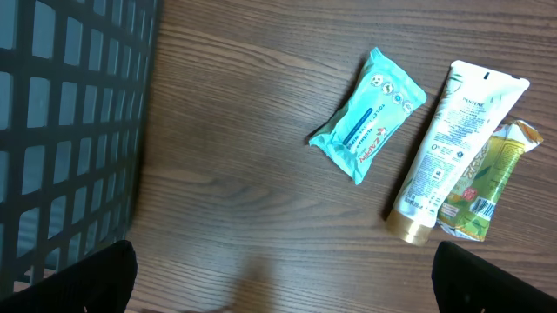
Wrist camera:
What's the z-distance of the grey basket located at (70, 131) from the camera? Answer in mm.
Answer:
Around 179 millimetres
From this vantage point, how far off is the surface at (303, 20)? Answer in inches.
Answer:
Around 12.6 inches
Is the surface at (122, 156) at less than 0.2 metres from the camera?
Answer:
No
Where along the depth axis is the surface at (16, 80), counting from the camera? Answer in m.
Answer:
Around 0.133 metres
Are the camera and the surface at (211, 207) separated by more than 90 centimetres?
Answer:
No
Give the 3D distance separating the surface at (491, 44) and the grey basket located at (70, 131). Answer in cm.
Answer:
Around 42.4 centimetres
